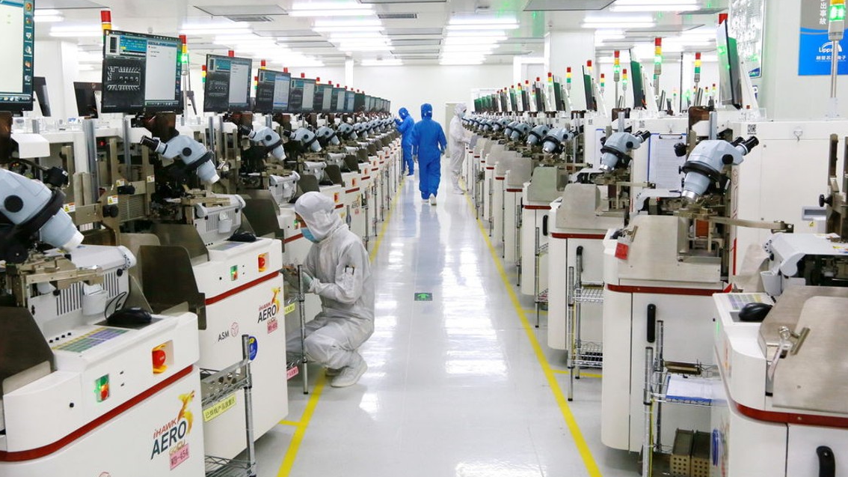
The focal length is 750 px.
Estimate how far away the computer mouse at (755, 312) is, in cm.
260.0
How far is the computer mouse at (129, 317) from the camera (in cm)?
281.8
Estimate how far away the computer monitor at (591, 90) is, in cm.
746.5
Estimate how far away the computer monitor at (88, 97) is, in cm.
472.3
